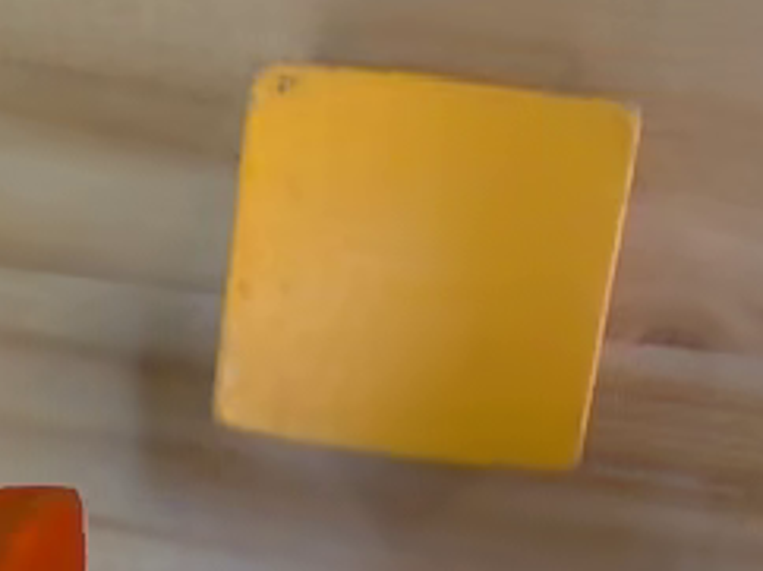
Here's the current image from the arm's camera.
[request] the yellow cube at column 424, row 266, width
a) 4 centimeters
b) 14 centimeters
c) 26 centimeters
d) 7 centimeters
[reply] a
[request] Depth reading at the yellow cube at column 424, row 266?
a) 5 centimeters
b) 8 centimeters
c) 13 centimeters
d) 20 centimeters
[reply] c
